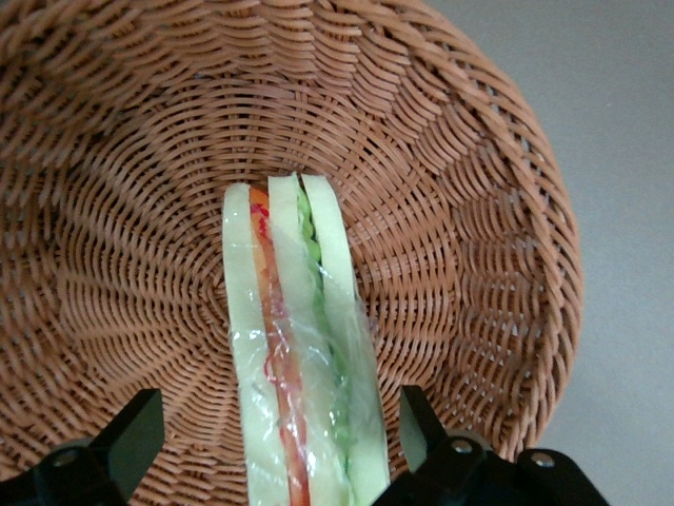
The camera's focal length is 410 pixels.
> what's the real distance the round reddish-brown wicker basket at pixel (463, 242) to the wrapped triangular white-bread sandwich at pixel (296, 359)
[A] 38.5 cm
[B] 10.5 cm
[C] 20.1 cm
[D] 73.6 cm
[B]
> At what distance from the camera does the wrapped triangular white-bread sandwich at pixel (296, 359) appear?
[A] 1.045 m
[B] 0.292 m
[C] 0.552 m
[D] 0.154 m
[D]
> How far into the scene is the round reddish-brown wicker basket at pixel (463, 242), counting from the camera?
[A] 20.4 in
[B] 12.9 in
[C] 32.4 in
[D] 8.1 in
[D]
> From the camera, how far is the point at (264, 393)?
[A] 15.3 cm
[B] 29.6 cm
[A]
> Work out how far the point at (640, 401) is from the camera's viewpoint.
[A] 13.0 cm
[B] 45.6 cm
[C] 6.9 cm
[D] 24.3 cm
[D]
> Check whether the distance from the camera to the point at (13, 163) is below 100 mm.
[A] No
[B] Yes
[A]
